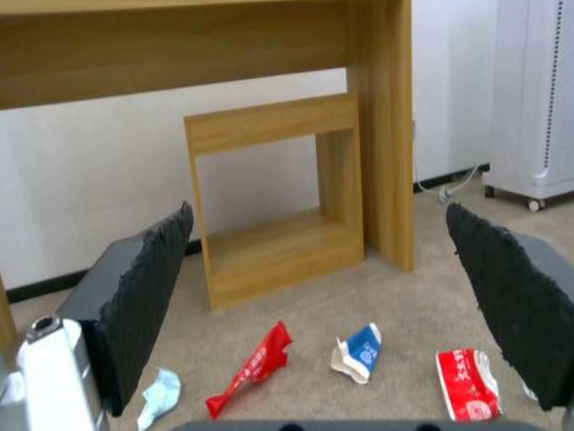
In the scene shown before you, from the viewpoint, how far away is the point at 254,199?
1537 millimetres

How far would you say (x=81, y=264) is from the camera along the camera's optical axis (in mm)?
1357

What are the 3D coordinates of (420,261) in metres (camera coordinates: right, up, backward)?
(0.496, -0.129, -1.126)

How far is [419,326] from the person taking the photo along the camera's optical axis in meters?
0.84

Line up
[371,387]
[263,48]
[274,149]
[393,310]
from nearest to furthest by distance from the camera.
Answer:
[371,387], [393,310], [263,48], [274,149]

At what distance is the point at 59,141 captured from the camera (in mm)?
1270

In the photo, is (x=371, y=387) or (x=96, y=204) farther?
(x=96, y=204)

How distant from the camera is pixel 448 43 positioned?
171.8 cm

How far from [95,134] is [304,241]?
0.93m

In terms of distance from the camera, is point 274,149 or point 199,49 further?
point 274,149

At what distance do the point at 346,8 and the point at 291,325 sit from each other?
916 mm

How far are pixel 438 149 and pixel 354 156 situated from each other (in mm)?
985

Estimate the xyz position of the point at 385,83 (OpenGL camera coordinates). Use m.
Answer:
(0.332, 0.332, -1.029)

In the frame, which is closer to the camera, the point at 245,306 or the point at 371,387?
the point at 371,387

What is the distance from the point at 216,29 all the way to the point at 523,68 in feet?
4.35

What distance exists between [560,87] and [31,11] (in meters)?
1.79

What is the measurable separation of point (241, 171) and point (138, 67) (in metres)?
0.57

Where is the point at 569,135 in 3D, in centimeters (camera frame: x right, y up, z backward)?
(124.8, 26.7, -131.4)

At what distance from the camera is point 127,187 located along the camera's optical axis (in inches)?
53.91

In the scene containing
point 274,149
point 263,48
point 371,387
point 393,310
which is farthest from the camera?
point 274,149

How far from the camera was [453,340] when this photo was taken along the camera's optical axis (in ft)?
2.54

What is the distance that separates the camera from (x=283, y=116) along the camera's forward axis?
1019 millimetres

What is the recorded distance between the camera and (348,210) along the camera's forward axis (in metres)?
1.21
